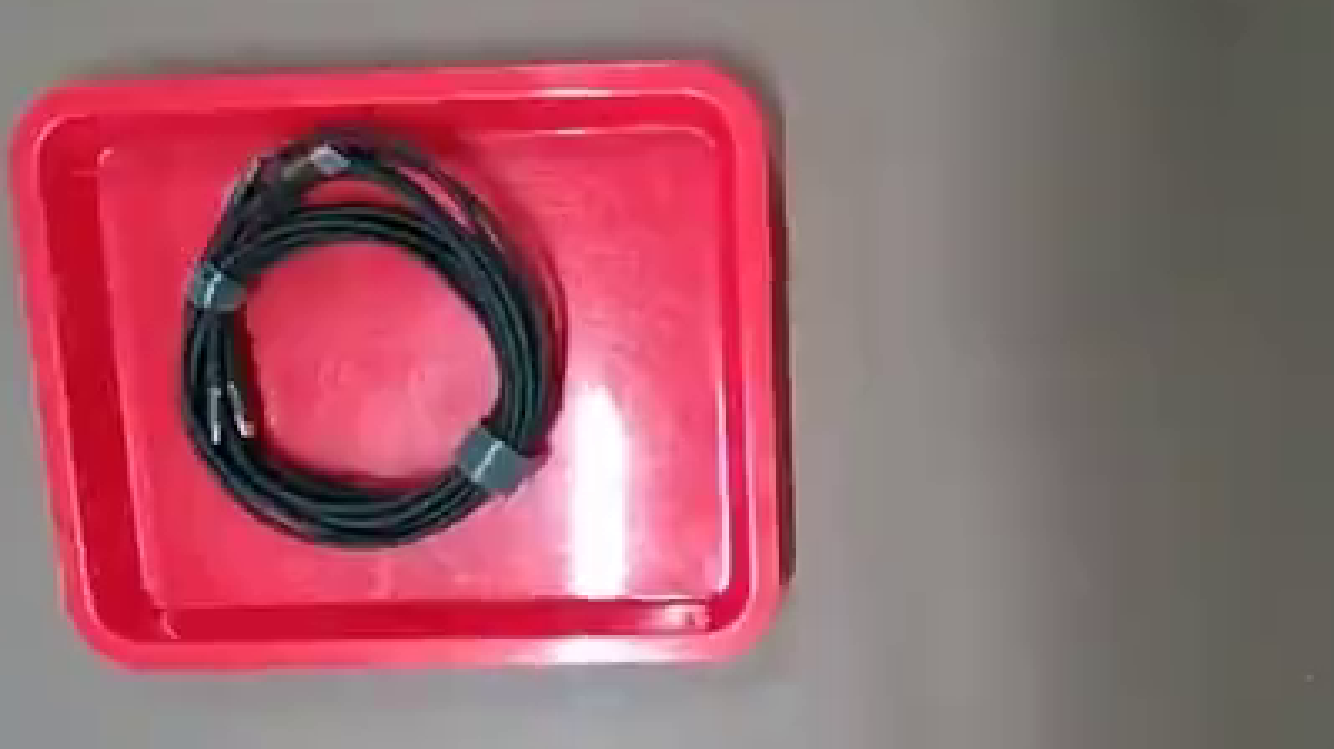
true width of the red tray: 34 cm
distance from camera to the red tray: 60 cm
